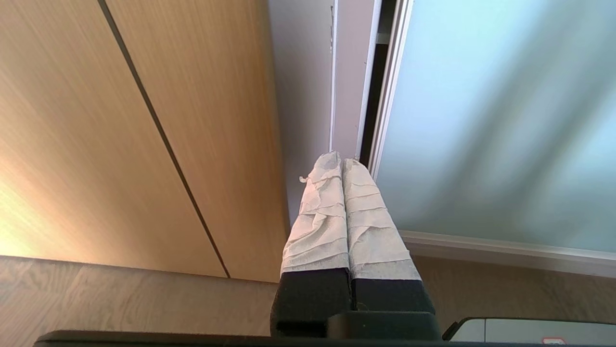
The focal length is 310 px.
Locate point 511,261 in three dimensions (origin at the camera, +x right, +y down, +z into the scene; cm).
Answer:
(55.3, 22.6, 84.5)

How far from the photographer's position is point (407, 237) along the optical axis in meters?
0.834

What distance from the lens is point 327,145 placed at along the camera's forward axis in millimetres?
553

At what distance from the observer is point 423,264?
0.844m

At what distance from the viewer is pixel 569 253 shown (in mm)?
816

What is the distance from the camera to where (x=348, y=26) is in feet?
1.324

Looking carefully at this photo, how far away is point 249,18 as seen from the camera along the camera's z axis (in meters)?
0.293

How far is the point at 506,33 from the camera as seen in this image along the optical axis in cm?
43.9

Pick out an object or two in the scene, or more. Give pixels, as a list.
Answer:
- white wardrobe side post (346, 87)

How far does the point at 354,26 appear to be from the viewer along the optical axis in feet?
1.323
